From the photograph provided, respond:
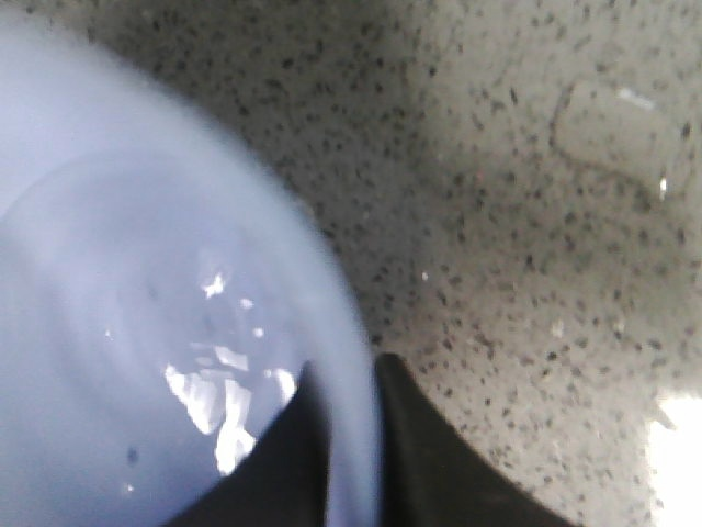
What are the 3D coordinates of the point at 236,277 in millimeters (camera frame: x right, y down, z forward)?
(-30, 6, 134)

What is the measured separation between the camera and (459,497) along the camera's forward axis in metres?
0.066

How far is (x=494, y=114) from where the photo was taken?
12.9 centimetres

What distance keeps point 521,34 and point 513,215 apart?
0.042 meters

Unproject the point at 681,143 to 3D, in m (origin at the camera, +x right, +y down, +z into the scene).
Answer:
(0.072, -0.024, 0.120)

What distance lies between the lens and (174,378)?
0.138 metres

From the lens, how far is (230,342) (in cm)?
13.5

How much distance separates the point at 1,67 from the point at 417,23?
9.7 centimetres

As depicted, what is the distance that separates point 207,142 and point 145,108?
1.8 centimetres

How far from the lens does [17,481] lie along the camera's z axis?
0.146 meters

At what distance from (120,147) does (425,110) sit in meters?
0.072

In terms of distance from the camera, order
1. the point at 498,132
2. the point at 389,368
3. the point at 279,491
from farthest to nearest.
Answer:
the point at 498,132 → the point at 389,368 → the point at 279,491

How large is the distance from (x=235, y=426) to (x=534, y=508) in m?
0.091

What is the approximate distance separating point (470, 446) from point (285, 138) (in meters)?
0.094

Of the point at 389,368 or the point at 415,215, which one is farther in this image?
the point at 415,215

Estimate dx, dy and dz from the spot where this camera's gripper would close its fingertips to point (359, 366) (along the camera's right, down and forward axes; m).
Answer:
(0.000, -0.003, 0.021)

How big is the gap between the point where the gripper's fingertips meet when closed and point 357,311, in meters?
0.030

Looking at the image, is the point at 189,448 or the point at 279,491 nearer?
the point at 279,491

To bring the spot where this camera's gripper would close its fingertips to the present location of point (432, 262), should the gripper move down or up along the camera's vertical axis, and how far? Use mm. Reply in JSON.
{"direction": "up", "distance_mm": 29}

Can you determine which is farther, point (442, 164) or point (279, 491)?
point (442, 164)

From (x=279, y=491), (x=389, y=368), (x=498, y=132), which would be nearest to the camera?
(x=279, y=491)

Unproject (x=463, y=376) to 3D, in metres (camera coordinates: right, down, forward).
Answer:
(0.028, 0.032, 0.138)

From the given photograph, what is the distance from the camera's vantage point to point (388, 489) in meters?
0.090

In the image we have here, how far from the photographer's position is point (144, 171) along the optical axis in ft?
0.407

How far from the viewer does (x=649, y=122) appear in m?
0.121

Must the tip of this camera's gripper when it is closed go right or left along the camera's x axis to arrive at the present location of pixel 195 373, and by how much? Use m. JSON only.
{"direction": "left", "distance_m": 0.041}

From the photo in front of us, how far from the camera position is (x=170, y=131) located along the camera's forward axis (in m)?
0.132
